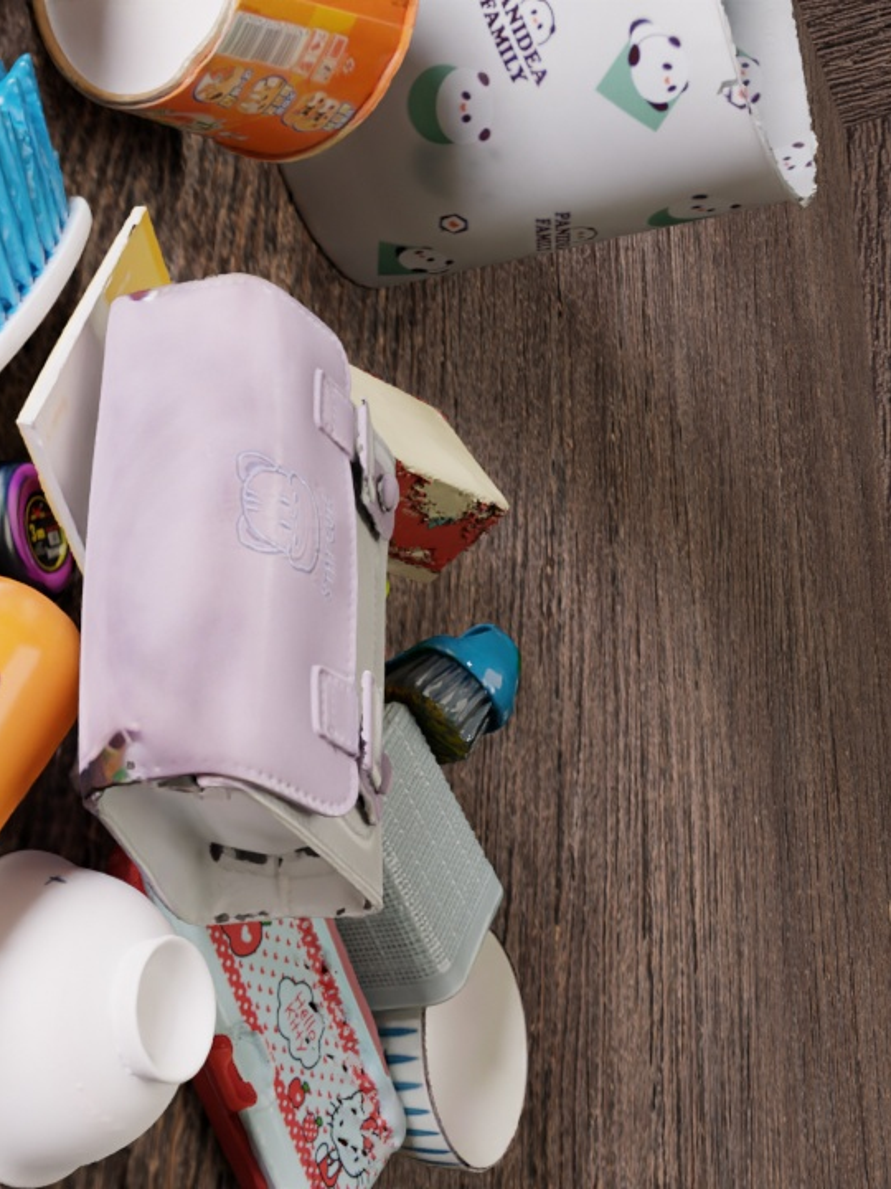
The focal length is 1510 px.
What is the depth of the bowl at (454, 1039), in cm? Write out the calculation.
Edges: (492, 933), (432, 1163)
Actual size ≈ 11.6 cm
Size in the image = √((492 - 432)² + (1163 - 933)²) = 238 px
Depth = focal length · actual size / size in the image = 1510 · 11.6 / 238 = 73.6 cm
